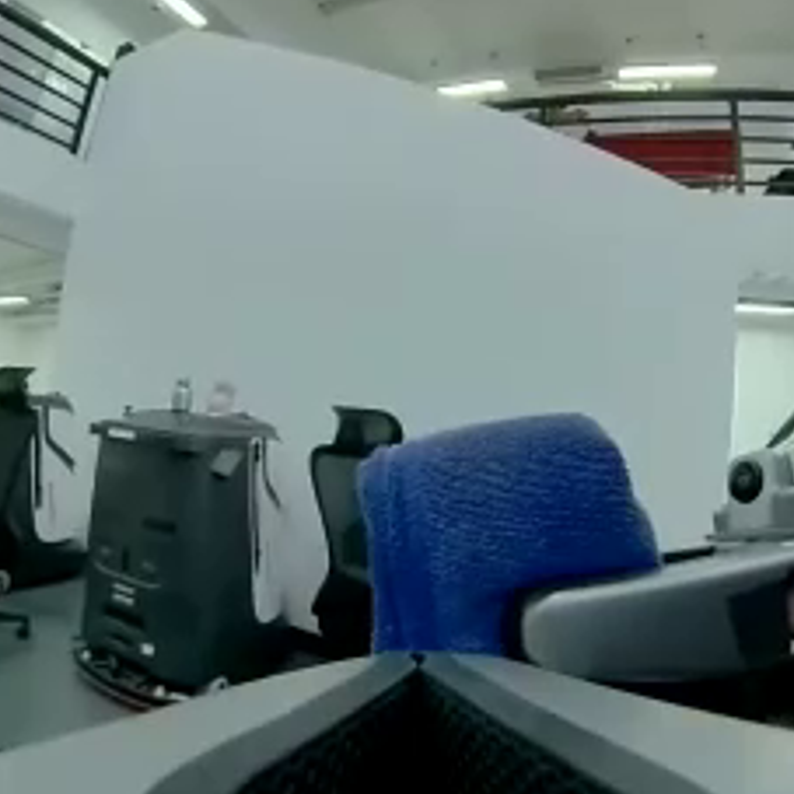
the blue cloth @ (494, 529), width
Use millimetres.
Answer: 60 millimetres
